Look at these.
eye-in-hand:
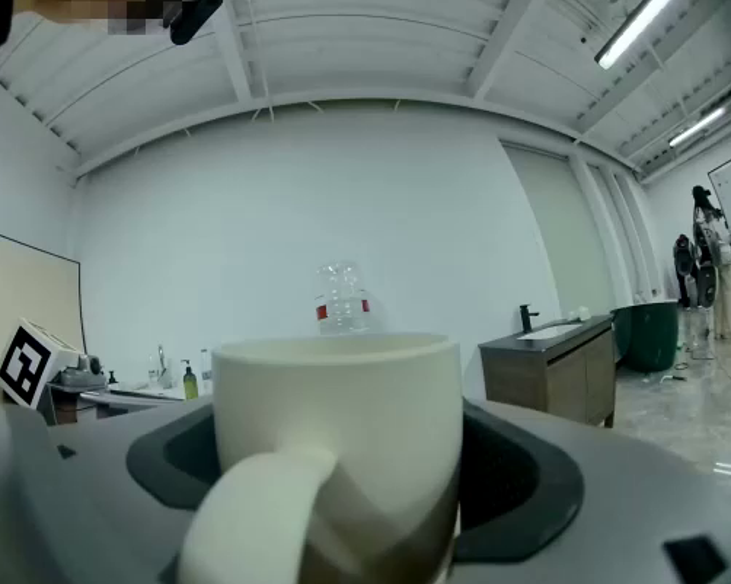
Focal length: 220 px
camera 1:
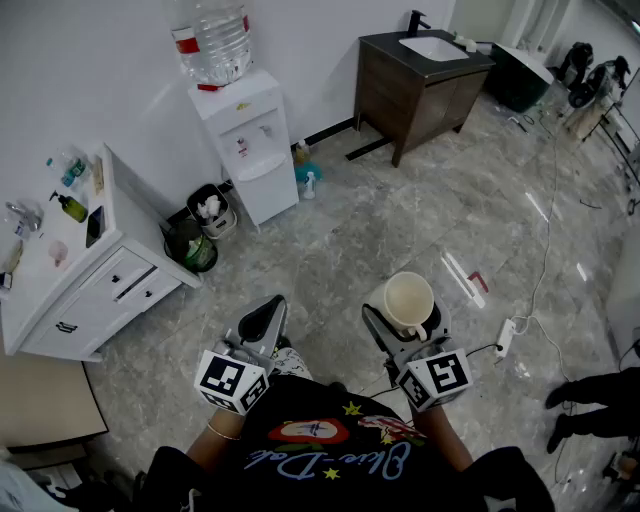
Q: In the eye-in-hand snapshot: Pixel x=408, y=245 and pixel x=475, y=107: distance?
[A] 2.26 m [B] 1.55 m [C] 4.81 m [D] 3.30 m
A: B
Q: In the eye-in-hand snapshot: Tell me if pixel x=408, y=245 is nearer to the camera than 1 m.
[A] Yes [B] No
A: B
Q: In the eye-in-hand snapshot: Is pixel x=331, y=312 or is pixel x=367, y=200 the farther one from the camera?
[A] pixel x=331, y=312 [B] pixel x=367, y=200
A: B
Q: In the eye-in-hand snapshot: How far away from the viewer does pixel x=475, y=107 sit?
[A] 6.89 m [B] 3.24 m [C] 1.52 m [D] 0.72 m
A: C
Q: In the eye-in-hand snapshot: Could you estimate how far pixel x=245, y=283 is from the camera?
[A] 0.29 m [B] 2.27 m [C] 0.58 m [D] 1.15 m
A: D
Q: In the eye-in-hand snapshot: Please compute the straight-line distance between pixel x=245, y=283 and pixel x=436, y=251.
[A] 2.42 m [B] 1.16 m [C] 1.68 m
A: B
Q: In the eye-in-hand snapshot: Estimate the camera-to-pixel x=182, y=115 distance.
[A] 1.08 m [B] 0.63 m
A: A
